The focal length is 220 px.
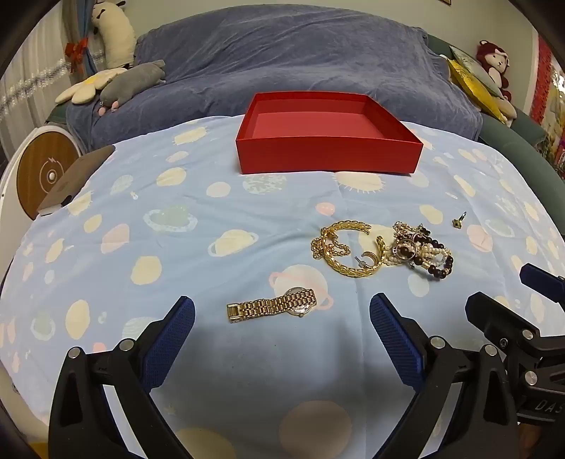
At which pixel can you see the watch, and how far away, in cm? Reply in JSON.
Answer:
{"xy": [272, 306], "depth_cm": 15.6}

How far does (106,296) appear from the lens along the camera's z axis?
15.5 centimetres

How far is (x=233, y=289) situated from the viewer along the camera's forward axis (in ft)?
0.543

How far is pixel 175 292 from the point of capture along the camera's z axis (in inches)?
6.39

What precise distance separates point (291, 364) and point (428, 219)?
8.28 inches

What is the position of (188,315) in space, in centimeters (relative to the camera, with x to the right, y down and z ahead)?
(-5.2, 4.3, 10.6)

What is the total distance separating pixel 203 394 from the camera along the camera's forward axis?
113mm

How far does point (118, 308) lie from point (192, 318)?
10.6cm

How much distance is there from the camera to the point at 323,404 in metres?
0.110

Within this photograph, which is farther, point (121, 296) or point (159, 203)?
point (159, 203)

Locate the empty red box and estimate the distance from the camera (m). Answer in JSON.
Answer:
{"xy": [328, 155], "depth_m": 0.247}

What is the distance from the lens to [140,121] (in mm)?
717

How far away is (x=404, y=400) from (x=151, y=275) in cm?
23.1

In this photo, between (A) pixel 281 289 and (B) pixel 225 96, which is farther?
(B) pixel 225 96

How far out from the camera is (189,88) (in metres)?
0.717

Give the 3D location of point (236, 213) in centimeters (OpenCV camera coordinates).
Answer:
(-4.8, -2.5, 22.0)

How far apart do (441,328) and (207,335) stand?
0.185m

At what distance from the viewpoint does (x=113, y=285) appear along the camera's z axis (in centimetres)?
16.3

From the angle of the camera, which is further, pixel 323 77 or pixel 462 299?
pixel 323 77
